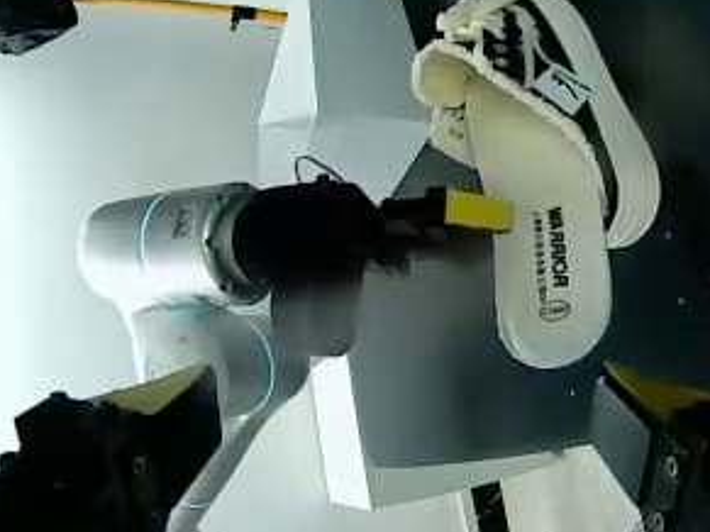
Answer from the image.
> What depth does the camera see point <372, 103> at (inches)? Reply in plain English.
Roughly 21.3 inches from the viewpoint.
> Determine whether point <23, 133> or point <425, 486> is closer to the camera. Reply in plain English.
Point <425, 486> is closer.
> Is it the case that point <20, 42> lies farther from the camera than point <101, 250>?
Yes.
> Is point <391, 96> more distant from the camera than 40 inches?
No.
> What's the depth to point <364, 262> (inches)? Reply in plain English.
I'd say 14.1 inches.
